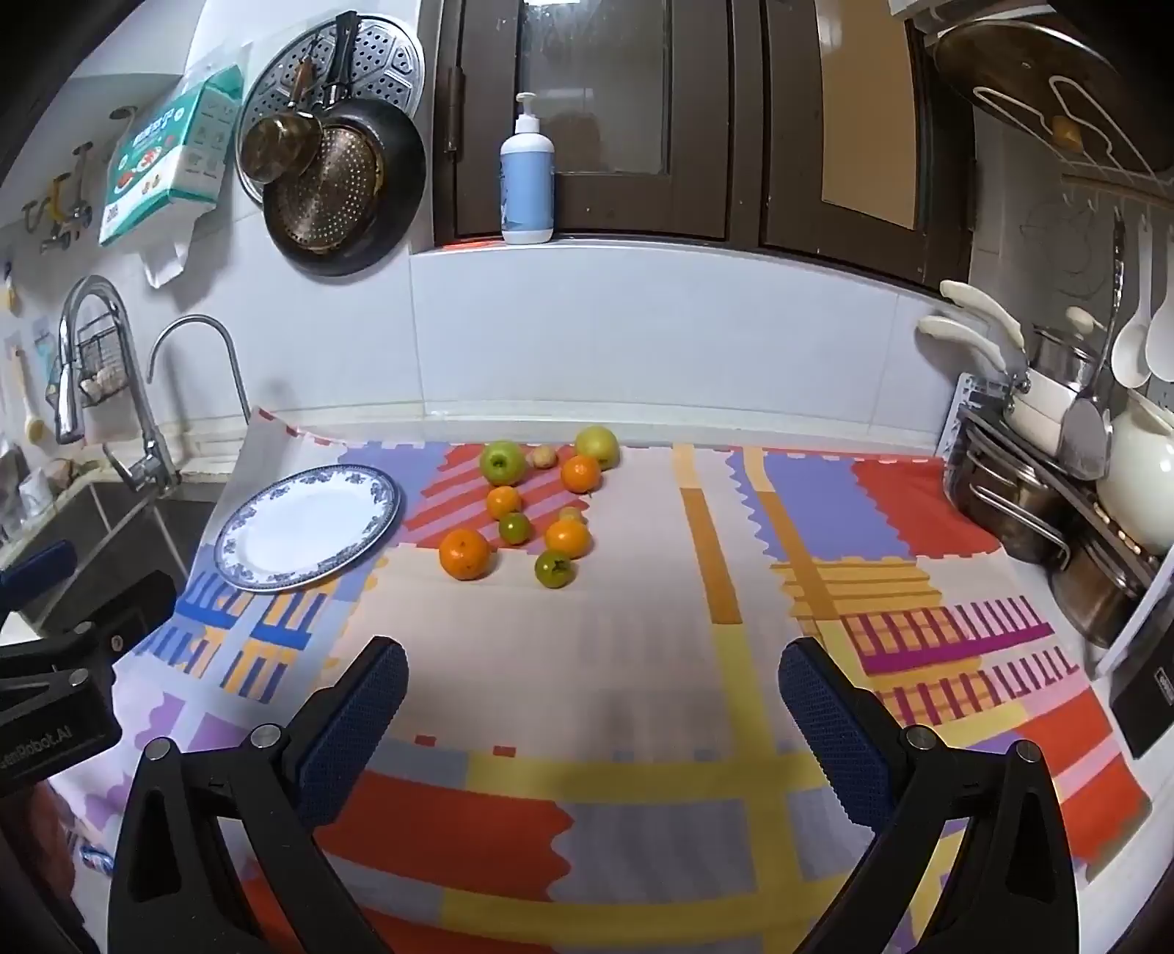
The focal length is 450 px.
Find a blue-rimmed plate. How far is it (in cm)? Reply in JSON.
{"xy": [320, 518], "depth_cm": 41.5}
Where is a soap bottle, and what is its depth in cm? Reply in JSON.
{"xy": [527, 153], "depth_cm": 36.8}
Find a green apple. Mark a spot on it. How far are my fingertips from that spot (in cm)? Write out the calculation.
Where the fingertips would meet: at (597, 629), depth: about 12.9 cm
Green apple: at (503, 461), depth: about 45.8 cm
Forward = object depth - fingertip depth = 45.8 - 12.9 = 32.9 cm
Right of the fingertips: about -9.4 cm
Down from the fingertips: about -8.1 cm
Straight-line distance = sqrt(forward^2 + right^2 + down^2) = sqrt(32.9^2 + (-9.4)^2 + (-8.1)^2) = 35.2 cm
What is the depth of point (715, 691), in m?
0.270
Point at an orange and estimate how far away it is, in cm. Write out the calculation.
Location: (467, 551)
Edge pixels: (465, 528), (465, 580)
Size in pixels = 580 - 528 = 52 px
Actual size: about 4.1 cm
Distance = focal length * actual size / size in pixels = 450 * 4.1 / 52 = 35.5 cm
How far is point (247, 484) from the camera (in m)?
0.437
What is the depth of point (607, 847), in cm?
18.5
